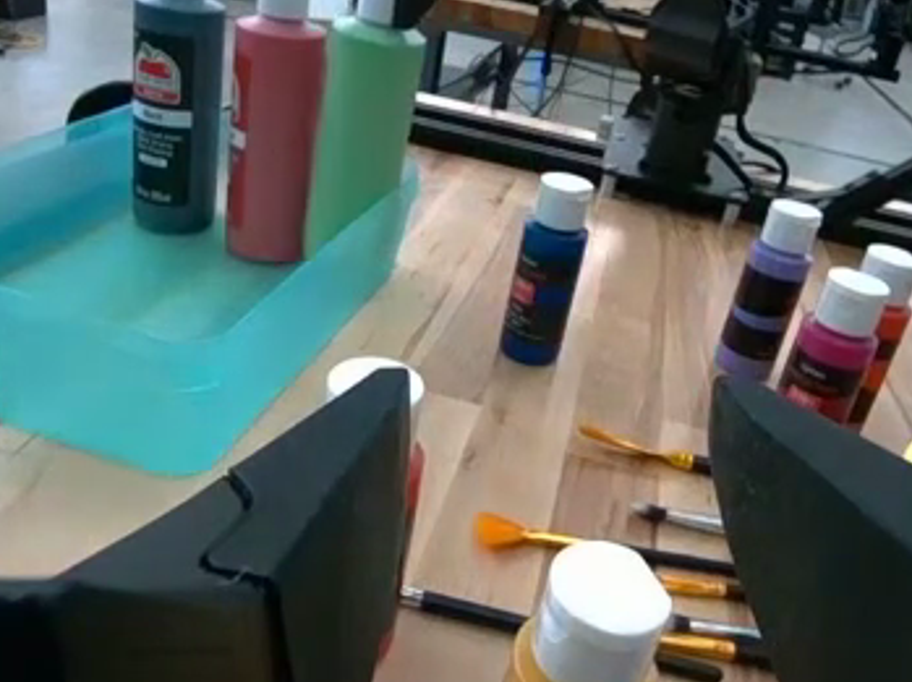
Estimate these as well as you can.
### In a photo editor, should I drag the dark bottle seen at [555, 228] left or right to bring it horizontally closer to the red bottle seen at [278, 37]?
Left

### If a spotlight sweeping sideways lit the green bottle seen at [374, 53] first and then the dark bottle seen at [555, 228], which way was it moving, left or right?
Right

